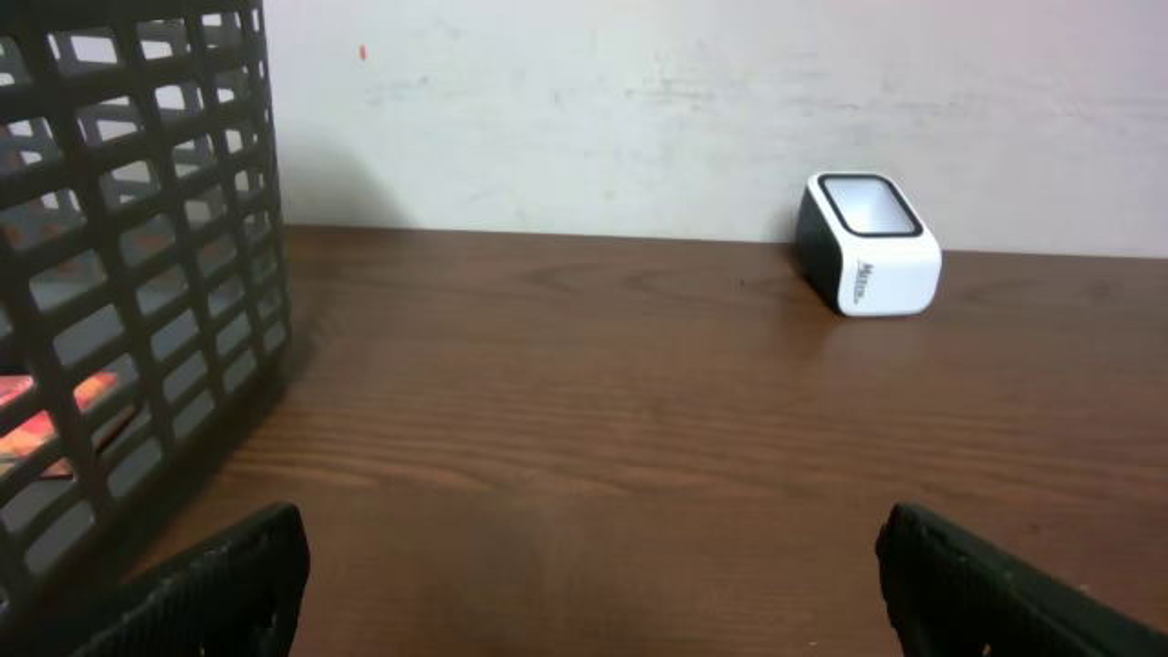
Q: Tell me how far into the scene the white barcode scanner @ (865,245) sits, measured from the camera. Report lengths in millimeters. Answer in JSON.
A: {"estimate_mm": 466}
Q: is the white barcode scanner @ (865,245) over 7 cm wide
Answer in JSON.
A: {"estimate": true}
